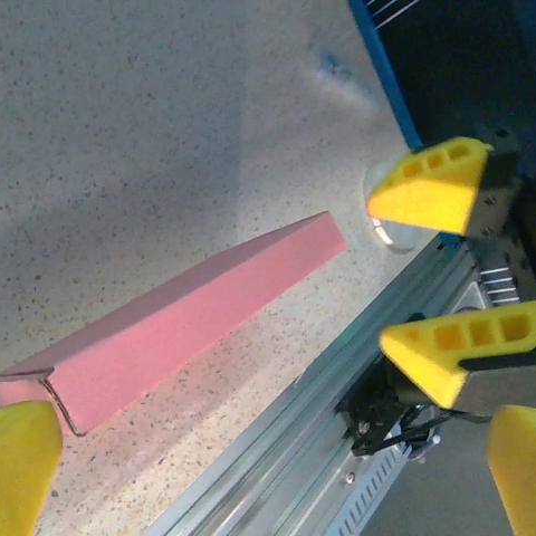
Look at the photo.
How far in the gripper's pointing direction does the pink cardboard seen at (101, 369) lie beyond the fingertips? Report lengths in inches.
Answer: 2.8 in
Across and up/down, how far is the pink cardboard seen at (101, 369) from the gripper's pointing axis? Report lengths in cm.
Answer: Left by 7.0 cm / down by 4.5 cm
